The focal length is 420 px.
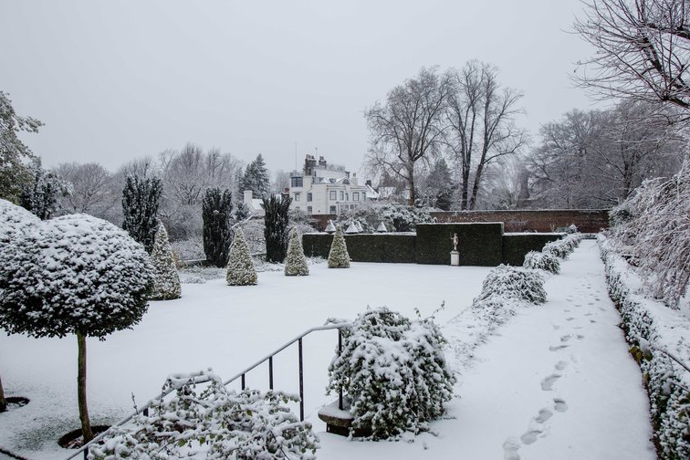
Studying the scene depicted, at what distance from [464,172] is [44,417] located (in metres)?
31.6

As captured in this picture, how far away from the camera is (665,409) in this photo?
8.15 ft

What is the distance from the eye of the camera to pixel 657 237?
5091 millimetres

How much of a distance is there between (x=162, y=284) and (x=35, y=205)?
10406 millimetres

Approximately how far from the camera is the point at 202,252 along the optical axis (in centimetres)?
2238

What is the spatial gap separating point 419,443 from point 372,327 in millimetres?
967

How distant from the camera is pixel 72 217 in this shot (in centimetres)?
458

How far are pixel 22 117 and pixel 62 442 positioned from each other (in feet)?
37.4

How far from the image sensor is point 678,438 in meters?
2.12

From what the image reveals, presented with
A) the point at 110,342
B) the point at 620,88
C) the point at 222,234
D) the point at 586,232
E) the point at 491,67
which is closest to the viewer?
the point at 620,88

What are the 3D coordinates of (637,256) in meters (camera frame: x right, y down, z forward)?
(3.99, 0.37, 5.64)

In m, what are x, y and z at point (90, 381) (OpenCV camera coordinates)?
(-3.30, 1.97, 5.49)

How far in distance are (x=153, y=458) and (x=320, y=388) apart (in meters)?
3.20

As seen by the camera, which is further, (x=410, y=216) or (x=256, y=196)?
(x=256, y=196)

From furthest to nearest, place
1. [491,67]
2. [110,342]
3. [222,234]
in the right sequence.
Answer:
[491,67] > [222,234] > [110,342]

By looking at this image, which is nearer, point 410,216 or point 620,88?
point 620,88

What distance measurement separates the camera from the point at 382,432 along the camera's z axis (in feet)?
11.0

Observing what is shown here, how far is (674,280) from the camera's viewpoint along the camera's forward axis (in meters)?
4.82

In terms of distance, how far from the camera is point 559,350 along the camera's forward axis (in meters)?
5.42

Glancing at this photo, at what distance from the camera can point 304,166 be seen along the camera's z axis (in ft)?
171

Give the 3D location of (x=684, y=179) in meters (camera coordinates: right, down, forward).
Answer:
(3.99, -0.59, 4.87)

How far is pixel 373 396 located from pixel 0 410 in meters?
4.40

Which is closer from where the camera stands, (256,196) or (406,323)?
(406,323)
